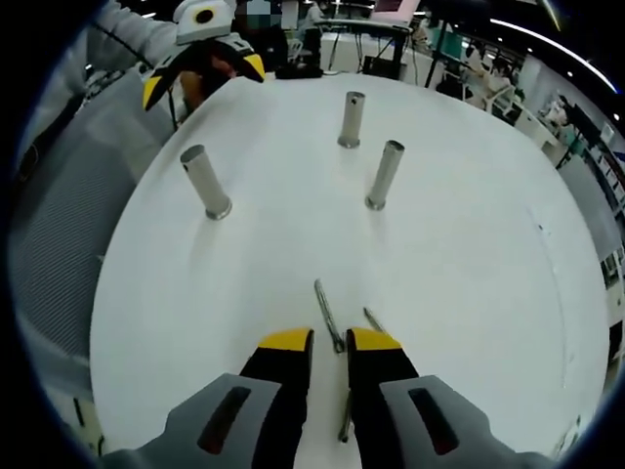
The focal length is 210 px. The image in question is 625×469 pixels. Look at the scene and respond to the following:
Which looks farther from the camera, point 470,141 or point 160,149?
point 470,141

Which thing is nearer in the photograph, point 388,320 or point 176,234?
point 388,320

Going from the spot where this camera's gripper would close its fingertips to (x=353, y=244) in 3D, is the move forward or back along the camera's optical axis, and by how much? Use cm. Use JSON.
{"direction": "forward", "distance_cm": 3.1}

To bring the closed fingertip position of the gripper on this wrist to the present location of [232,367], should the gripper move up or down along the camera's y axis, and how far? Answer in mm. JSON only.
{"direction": "down", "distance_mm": 22}

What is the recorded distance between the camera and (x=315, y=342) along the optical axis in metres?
0.120

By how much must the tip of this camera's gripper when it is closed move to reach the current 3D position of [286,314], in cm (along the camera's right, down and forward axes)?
(-2.7, -1.3, 0.3)

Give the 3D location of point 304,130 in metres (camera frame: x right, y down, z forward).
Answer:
(-0.022, -0.137, 0.237)

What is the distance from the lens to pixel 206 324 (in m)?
0.119

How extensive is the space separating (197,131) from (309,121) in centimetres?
17.1

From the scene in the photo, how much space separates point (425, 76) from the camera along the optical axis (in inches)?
49.61

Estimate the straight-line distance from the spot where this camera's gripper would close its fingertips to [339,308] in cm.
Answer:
1.9

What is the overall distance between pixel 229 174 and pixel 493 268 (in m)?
0.284

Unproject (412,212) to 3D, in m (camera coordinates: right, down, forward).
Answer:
(0.084, -0.024, 0.177)

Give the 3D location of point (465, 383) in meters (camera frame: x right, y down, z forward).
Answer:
(0.110, 0.111, 0.100)

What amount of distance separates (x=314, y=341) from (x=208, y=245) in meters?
0.110

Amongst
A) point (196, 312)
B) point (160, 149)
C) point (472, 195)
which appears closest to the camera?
point (196, 312)

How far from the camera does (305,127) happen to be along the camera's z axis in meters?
0.240

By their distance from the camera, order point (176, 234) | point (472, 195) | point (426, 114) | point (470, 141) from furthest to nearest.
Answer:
point (426, 114)
point (470, 141)
point (472, 195)
point (176, 234)

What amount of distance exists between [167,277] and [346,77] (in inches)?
20.46

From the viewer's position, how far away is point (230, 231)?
15.8cm

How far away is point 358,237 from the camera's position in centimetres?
16.0

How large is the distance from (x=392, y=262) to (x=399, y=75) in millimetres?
2147

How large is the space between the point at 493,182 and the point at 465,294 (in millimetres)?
207

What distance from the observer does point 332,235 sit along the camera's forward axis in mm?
160

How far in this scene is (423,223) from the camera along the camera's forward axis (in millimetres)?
171

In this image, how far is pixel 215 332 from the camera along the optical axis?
117mm

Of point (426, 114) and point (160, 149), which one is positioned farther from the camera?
point (426, 114)
